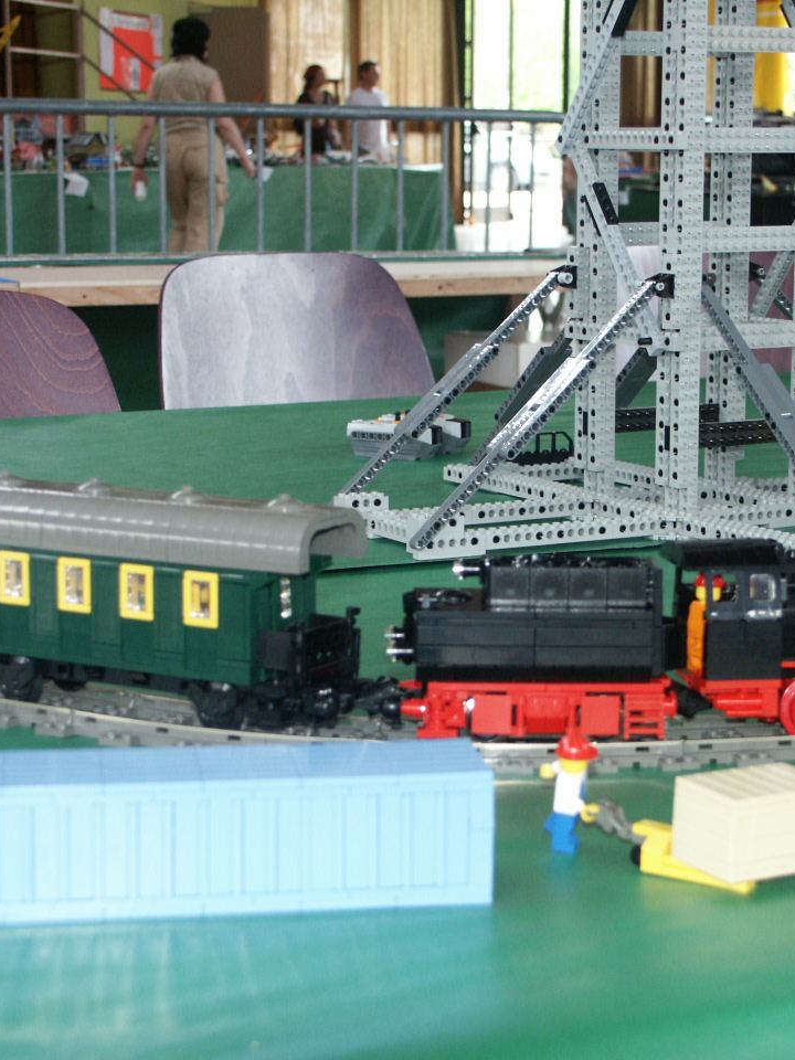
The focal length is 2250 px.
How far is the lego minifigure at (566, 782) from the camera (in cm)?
79.3
